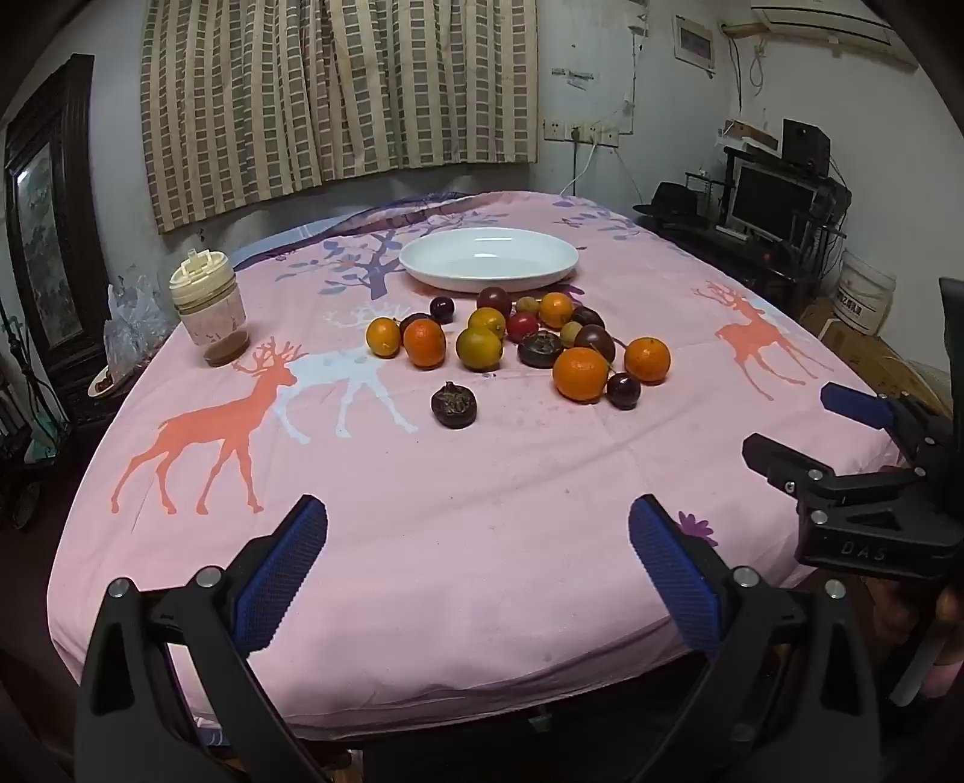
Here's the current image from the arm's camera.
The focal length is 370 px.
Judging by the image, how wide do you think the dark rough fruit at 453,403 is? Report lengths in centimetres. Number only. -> 3.3
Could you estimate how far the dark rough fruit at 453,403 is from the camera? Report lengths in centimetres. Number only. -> 27.2
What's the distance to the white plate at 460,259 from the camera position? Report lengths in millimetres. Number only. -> 547
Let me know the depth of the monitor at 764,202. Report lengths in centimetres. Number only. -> 105.4
